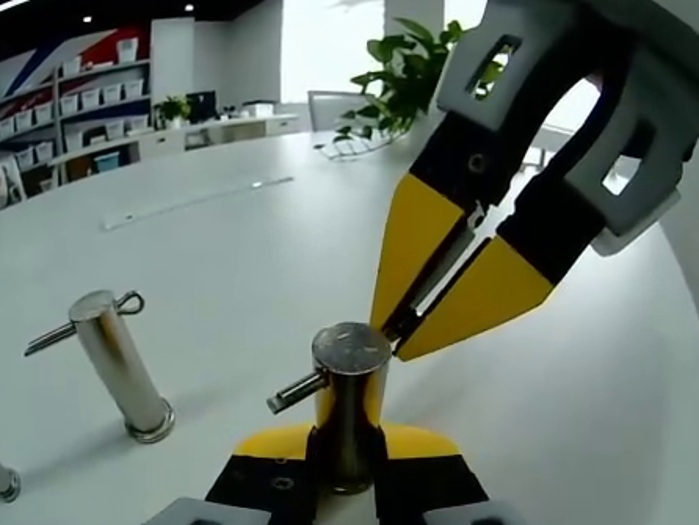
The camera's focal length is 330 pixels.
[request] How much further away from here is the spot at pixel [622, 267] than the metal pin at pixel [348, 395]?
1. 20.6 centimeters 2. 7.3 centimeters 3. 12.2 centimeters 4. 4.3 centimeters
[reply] 1. 20.6 centimeters
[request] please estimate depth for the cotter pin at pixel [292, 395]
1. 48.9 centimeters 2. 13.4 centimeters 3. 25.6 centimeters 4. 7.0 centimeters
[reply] 4. 7.0 centimeters
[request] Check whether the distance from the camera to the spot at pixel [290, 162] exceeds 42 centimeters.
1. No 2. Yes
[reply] 2. Yes
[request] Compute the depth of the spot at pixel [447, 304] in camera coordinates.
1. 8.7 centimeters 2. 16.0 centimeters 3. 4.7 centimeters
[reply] 1. 8.7 centimeters
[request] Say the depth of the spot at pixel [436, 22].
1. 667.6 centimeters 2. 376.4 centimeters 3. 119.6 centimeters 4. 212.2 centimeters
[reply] 4. 212.2 centimeters
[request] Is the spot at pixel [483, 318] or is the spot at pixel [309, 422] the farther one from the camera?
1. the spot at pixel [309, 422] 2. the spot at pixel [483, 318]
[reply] 1. the spot at pixel [309, 422]
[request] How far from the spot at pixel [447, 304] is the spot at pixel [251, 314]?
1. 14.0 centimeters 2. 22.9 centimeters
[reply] 1. 14.0 centimeters
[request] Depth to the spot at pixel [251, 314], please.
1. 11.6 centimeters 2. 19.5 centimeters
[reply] 2. 19.5 centimeters
